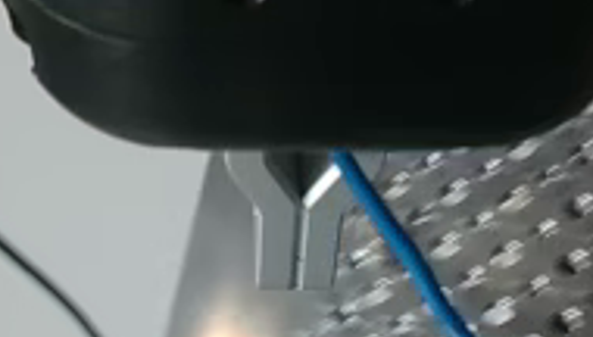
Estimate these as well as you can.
Going straight from the surface at x=572, y=166 to the surface at x=376, y=257 covers 7.3 cm.
The segment joining the surface at x=544, y=195 and the surface at x=73, y=216 has a length of 18.2 cm.
Seen from the camera, the surface at x=73, y=232 lies at a depth of 37.5 cm.
The camera sees the surface at x=572, y=166 at a depth of 33.0 cm.
The vector from the surface at x=419, y=195 to the surface at x=304, y=313 has a length of 5.8 cm.
